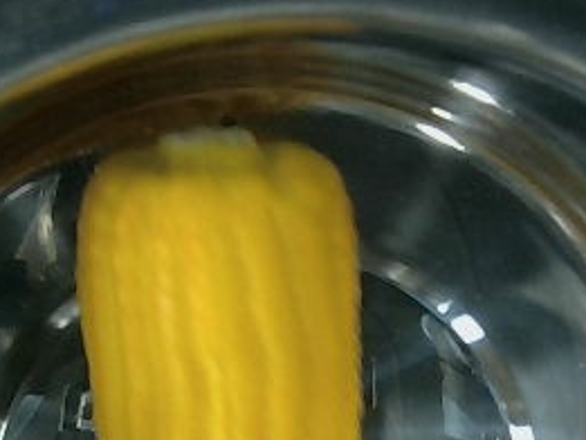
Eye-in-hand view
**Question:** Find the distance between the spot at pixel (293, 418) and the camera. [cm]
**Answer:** Looks like 18.7 cm.

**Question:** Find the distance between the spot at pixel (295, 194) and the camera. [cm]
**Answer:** Looks like 18.7 cm.

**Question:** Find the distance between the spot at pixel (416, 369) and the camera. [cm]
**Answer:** Looks like 24.5 cm.

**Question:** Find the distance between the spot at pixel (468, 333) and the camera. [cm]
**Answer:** Looks like 24.1 cm.

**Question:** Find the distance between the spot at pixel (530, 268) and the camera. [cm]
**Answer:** Looks like 22.6 cm.

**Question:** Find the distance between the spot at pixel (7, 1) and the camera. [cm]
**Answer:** Looks like 14.3 cm.

